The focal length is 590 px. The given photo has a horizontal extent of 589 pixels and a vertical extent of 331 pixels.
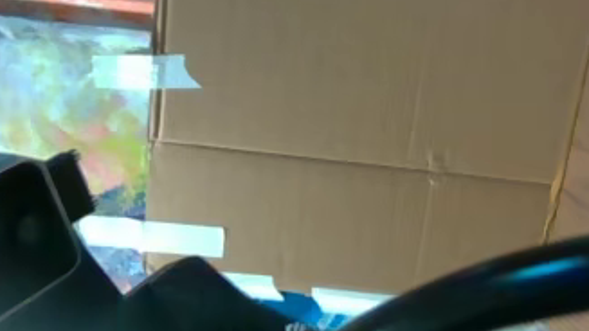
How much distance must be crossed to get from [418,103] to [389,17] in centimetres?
12.9

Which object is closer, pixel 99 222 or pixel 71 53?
pixel 71 53

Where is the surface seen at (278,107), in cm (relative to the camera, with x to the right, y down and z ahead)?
(-2.5, -8.7, 86.6)

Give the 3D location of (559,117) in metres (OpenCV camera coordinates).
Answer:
(0.370, -0.067, 0.845)

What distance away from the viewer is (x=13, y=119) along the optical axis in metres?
0.903

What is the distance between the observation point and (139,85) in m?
0.881

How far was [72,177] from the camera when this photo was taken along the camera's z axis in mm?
191

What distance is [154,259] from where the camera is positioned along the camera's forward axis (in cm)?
93.5

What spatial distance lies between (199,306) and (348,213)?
2.378 feet

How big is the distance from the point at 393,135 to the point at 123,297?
0.706m

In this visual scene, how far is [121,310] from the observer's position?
0.186m

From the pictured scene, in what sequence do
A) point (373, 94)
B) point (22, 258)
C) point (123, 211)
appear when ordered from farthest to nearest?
point (123, 211), point (373, 94), point (22, 258)

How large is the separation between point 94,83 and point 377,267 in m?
0.519

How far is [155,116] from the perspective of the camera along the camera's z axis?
0.882 metres

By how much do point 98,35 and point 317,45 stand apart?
333 mm

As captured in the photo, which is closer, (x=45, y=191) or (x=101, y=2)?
(x=45, y=191)

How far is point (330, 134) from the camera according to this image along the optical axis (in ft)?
2.853

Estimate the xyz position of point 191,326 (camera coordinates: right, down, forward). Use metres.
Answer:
(-0.032, 0.049, 0.177)

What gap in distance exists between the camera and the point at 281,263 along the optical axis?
91.7cm

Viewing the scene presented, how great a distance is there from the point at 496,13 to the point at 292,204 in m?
0.395

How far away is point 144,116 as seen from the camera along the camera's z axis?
0.892m

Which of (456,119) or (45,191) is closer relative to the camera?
(45,191)

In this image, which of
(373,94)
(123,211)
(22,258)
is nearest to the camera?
(22,258)
